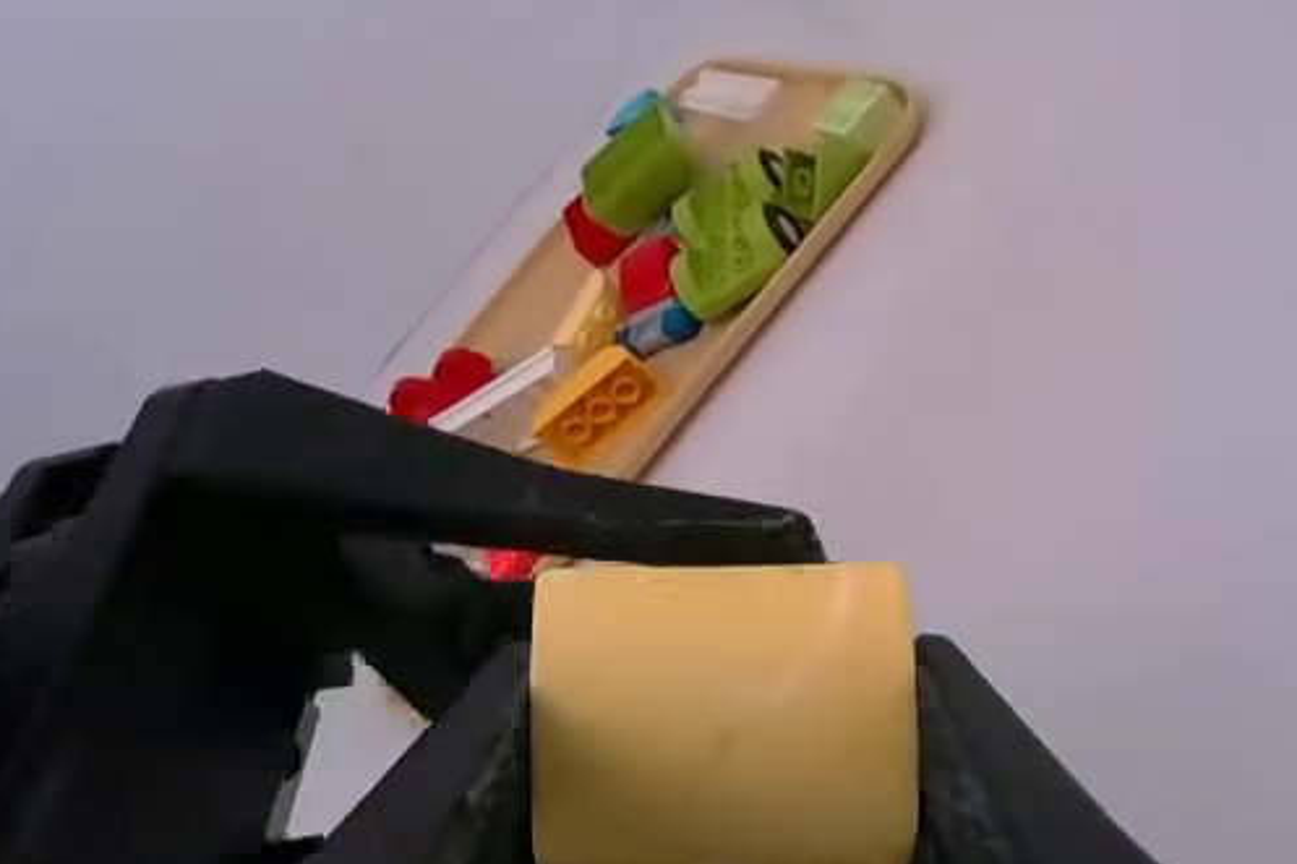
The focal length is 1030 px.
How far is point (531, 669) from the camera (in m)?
0.086
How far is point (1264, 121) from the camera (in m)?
0.344
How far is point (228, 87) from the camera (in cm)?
68.3
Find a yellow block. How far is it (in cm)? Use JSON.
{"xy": [721, 716], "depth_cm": 8.1}
